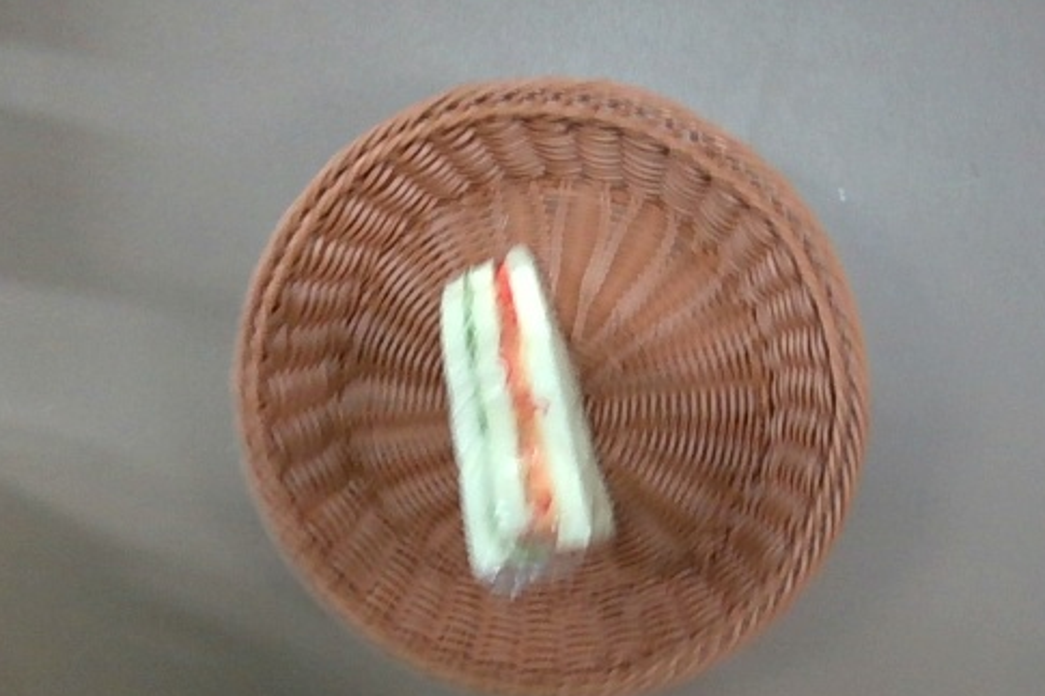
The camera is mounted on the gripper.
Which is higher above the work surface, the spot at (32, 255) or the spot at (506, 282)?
The spot at (506, 282) is higher.
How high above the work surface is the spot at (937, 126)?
It's 0.0 cm up.
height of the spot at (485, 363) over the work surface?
Its height is 6.9 cm.
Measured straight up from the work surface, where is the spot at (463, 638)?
It's 3.8 cm up.
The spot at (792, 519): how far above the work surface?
Its height is 4.2 cm.
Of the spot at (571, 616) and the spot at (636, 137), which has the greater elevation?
It's the spot at (636, 137).
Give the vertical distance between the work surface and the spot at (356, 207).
It's 3.7 cm up.
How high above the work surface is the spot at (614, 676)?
It's 5.1 cm up.
